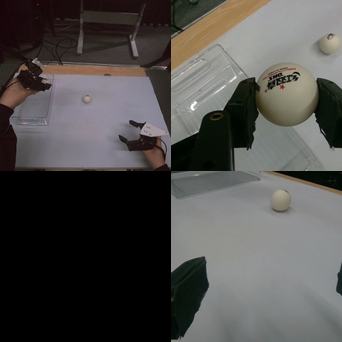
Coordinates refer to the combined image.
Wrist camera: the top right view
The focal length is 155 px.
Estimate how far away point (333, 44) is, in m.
0.294
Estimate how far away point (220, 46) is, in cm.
31.9
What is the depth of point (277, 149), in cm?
27.4
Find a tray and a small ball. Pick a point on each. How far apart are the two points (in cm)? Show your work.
Tray: at (187, 103), depth ≈ 31.0 cm
Small ball: at (329, 43), depth ≈ 29.4 cm
Difference across the image ≈ 30.3 cm
Depth difference = 31.0 - 29.4 = 1.6 cm
Total distance = √(difference across the image² + depth difference²) = √(30.3² + 1.6²) = 30.3 cm
